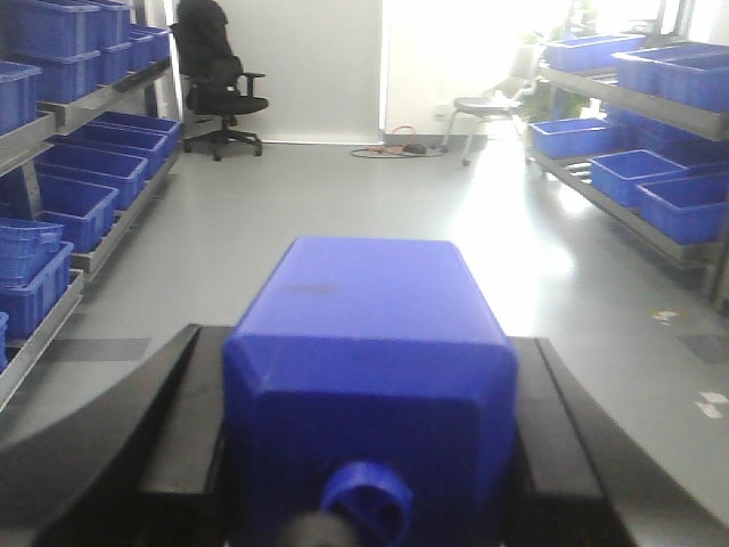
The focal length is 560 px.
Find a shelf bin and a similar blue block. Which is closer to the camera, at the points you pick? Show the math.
Shelf bin: at (702, 207), depth ~ 225.5 cm
Similar blue block: at (370, 358), depth ~ 7.7 cm
Compare the depths: 7.7 < 225.5
Closer to the camera: similar blue block
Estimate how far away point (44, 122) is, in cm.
163.8
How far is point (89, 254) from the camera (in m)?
1.979
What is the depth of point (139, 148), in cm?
285.1
